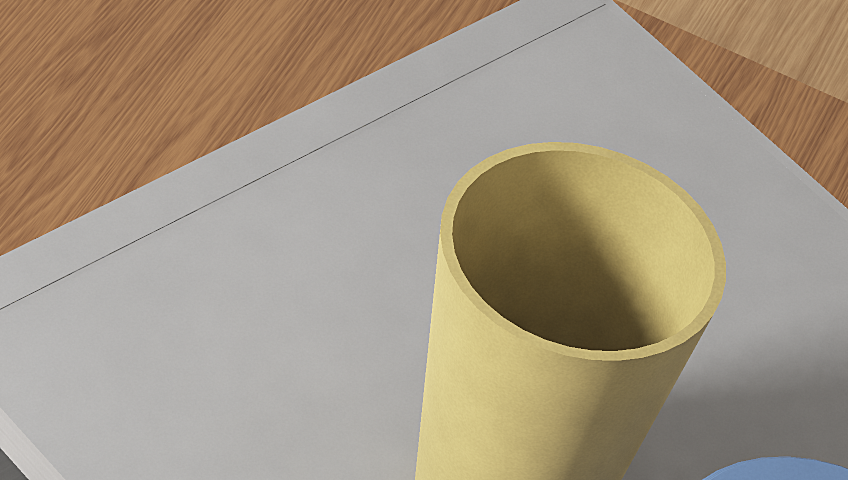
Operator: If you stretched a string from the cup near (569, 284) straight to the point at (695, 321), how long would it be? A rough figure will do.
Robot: 7 centimetres.
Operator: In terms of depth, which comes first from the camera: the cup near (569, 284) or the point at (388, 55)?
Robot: The cup near (569, 284).
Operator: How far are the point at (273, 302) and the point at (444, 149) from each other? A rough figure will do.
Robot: 8 centimetres.
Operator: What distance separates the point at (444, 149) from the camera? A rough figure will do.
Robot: 92 centimetres.
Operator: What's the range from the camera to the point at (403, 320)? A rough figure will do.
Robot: 87 centimetres.
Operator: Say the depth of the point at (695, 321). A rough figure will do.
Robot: 75 centimetres.
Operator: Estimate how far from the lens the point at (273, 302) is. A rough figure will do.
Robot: 87 centimetres.
